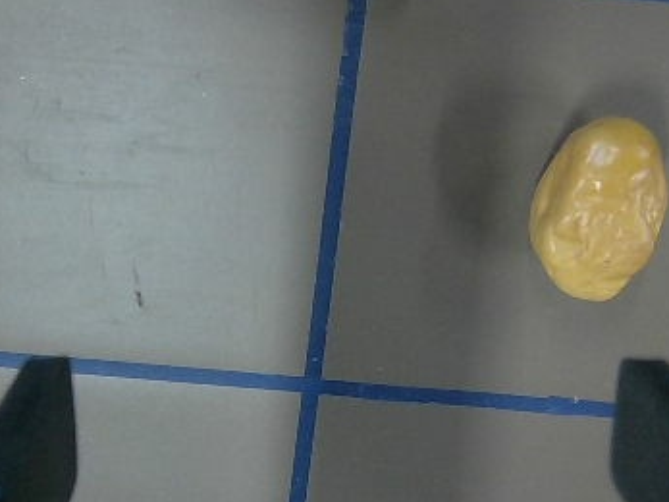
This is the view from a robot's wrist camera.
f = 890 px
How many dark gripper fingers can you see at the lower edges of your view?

Two.

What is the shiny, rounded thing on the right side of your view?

It looks like a yellowish-brown, lumpy imitation potato or bread roll.

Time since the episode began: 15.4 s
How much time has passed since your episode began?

15.4 seconds.

How far does the camera sit from the golden-brown lumpy roll located at (596,207) in centimetres? Use a full sentence.

Judging by eye, the golden-brown lumpy roll located at (596,207) is 45.1 centimeters from the camera.

What is the true 3D distance from the golden-brown lumpy roll located at (596,207) to point (484,421) in centimetres? Use a full sentence.

The 3D distance between the golden-brown lumpy roll located at (596,207) and point (484,421) comes to 14.4 centimeters.

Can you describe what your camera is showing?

A shiny, lumpy yellow-brown object rests on a grey surface marked with blue lines, with dark gripper fingers at the lower left and right edges.

